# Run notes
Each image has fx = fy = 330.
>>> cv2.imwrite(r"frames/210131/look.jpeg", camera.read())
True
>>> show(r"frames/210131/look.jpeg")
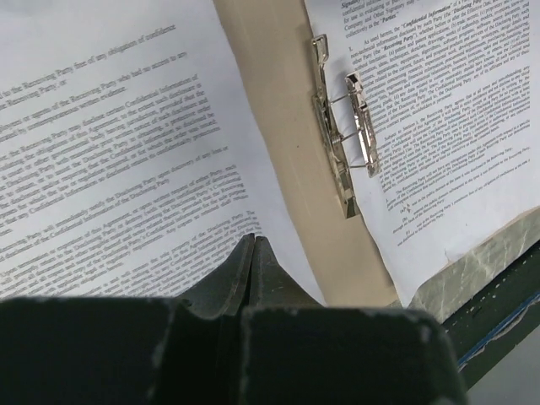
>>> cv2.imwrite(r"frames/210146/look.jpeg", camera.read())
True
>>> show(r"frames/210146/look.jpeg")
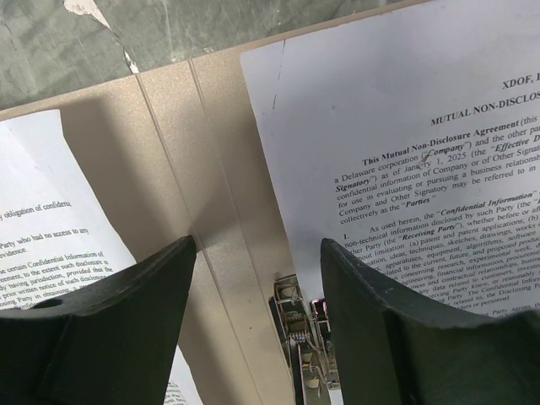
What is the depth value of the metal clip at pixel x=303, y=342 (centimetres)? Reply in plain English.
Roughly 17.6 cm.

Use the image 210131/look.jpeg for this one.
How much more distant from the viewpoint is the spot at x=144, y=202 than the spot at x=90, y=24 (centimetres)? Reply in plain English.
3.8 cm behind.

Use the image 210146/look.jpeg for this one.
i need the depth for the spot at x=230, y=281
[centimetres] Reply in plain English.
Close to 16.1 cm.

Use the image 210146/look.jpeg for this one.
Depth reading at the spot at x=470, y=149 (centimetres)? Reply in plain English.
Roughly 13.8 cm.

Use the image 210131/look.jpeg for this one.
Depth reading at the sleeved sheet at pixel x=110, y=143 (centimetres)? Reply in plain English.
About 18.3 cm from the camera.

